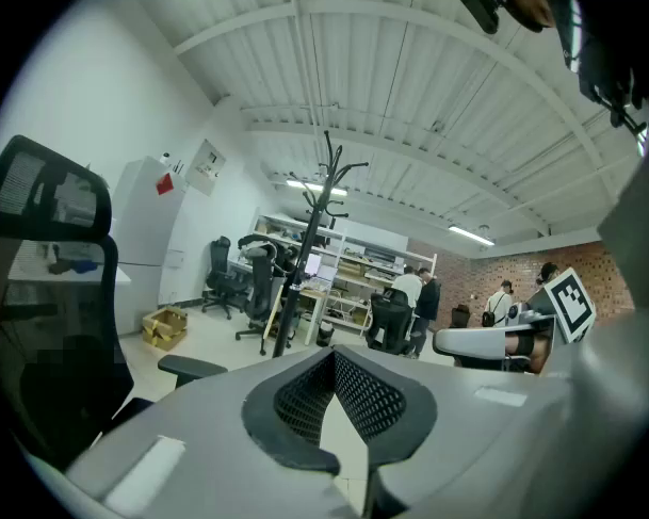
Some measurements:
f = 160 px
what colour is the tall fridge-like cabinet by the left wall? White
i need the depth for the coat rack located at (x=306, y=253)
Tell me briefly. Depth: 0.72 m.
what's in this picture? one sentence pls A wide-angle view of a bright office or lab with a corrugated ceiling, office chairs, shelves and several people, with the gripper's dark fingers in front.
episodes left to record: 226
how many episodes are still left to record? There are 226 episodes left to record.
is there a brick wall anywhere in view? Yes, there's a brick wall in the background on the right.
